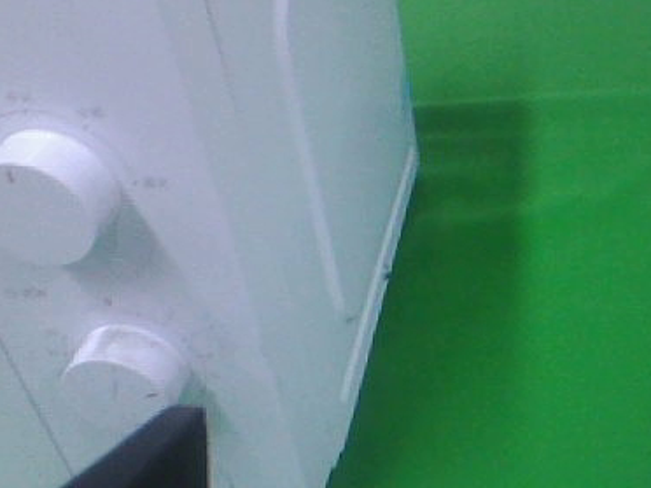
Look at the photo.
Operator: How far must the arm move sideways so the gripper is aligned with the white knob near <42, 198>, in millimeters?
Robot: 109 mm left
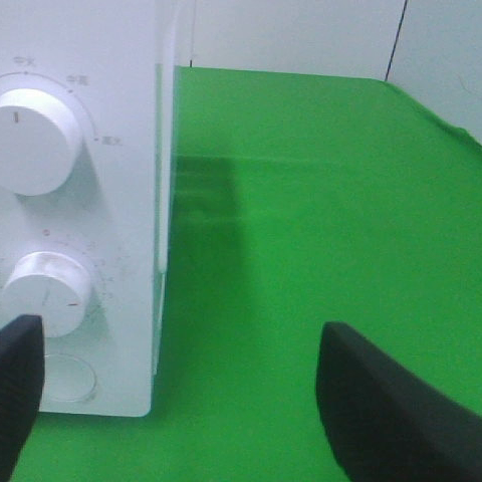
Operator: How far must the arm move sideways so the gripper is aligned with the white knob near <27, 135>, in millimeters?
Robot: 56 mm left
